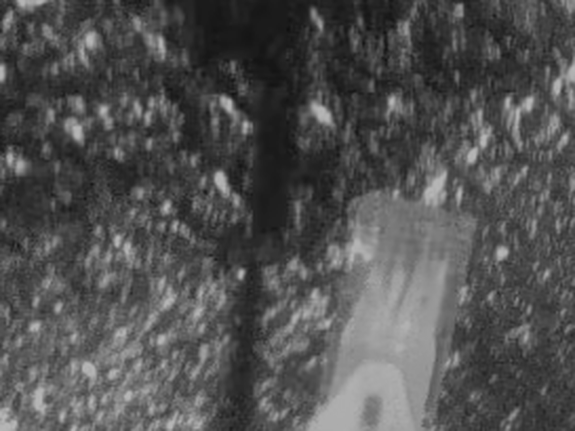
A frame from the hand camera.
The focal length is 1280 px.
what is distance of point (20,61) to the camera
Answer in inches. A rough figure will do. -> 7 inches
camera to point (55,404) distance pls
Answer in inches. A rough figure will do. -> 8 inches
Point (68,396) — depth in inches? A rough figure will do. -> 8 inches
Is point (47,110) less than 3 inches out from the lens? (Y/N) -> N
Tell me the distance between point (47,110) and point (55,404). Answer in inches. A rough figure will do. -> 2 inches
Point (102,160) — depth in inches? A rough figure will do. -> 8 inches
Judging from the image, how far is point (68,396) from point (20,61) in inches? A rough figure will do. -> 2 inches
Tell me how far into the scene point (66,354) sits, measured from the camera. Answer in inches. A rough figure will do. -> 8 inches
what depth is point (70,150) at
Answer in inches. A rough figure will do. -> 8 inches
